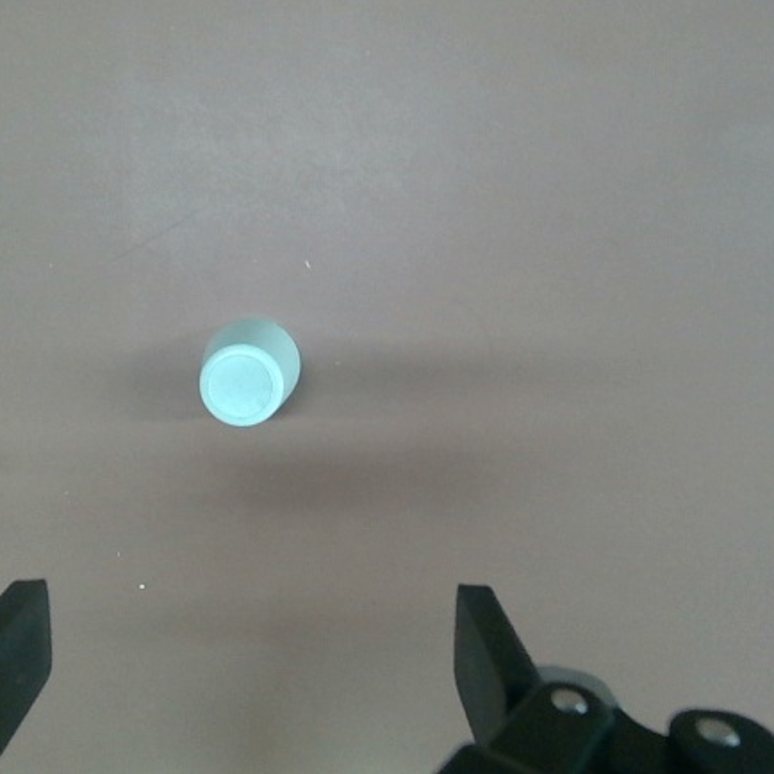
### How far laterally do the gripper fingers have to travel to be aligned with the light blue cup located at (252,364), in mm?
22 mm to the left

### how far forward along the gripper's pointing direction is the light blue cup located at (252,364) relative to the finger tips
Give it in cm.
30 cm

